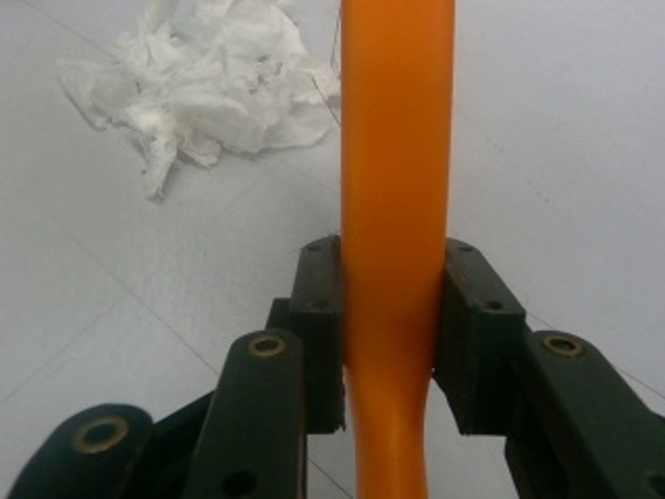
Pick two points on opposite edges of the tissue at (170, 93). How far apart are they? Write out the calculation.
Real size ≈ 12.6 cm
Opposite edges: (89, 121), (304, 48)
Size in pixels = √((304 − 89)² + (121 − 48)²) = 227 px
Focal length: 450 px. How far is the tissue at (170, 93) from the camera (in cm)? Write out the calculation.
Distance from the camera = focal length × real size / size in pixels = 450 × 12.6 / 227 = 25.0 cm
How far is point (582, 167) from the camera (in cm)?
21.3
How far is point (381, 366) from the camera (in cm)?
9.3
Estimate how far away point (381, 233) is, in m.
0.088
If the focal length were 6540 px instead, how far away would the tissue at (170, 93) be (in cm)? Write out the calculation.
Distance from the camera = focal length × real size / size in pixels = 6540 × 12.6 / 227 = 363.0 cm
